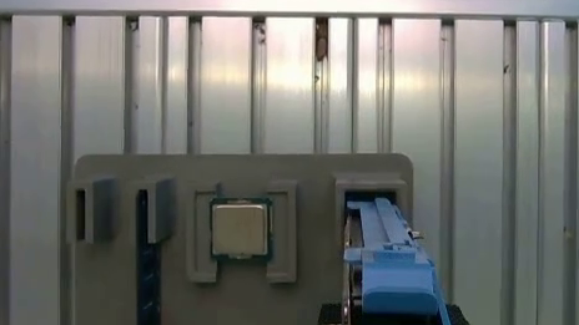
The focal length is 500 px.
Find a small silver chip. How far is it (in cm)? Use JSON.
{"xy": [238, 222], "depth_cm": 29.0}
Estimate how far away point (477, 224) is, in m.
0.314
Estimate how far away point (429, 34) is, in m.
0.315
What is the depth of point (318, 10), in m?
0.314
